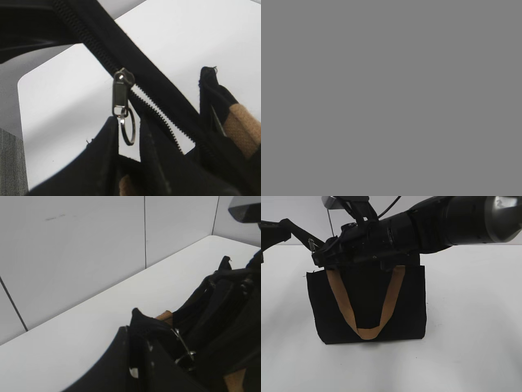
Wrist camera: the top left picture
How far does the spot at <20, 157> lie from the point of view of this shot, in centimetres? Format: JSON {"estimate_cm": 146.4}
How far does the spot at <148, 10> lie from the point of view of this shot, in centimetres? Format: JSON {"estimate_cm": 50.7}
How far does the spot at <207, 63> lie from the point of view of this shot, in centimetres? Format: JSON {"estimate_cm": 35.3}
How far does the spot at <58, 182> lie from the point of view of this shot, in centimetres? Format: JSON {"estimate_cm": 6.1}
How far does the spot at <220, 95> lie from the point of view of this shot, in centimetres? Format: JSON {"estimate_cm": 11.6}
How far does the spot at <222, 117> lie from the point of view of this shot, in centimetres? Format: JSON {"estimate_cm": 11.7}
